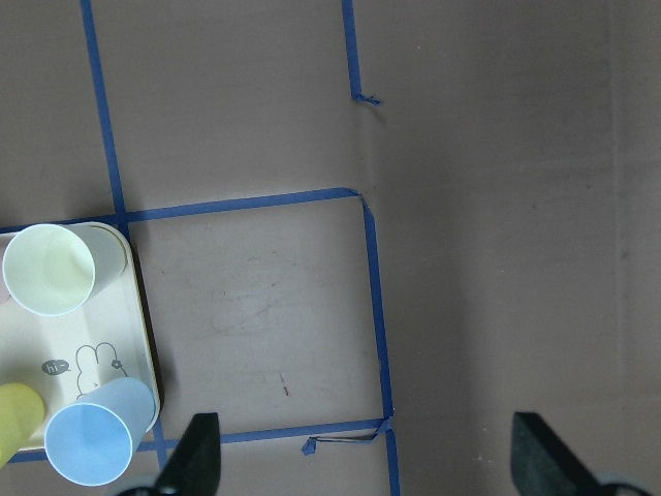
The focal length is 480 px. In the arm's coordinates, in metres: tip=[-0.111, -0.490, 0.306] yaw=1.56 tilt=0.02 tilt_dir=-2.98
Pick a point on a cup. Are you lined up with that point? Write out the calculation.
Cup: at (93, 438)
Where the gripper would land: (349, 279)
Gap right in the picture ~ -0.250 m
Gap up in the picture ~ -0.147 m
Picture right, in the arm's axes = (cos(yaw), sin(yaw)) = (cos(1.56), sin(1.56)) = (0.011, 1.000)
Picture up, in the arm's axes = (-sin(yaw), cos(yaw)) = (-1.000, 0.011)
Move = gap right * picture right + gap up * picture up = -0.250 * (0.011, 1.000) + (-0.147) * (-1.000, 0.011) = (0.144, -0.252) m
Target = tip + move = (-0.111, -0.490) + (0.144, -0.252) = (0.033, -0.742) m
Length of the move = sqrt(0.144**2 + (-0.252)**2) = 0.290 m
Lined up (within 0.02 m)? 0.290 >= 0.02, so no
